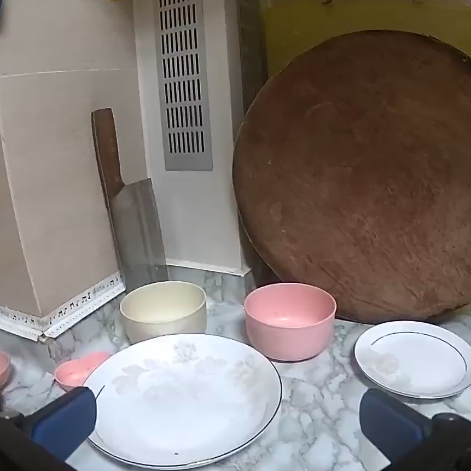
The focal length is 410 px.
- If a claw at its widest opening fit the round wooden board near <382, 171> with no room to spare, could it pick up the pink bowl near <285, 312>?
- yes
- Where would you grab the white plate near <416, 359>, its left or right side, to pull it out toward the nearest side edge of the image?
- right
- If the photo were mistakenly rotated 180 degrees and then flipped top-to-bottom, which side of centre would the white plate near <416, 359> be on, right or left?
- left
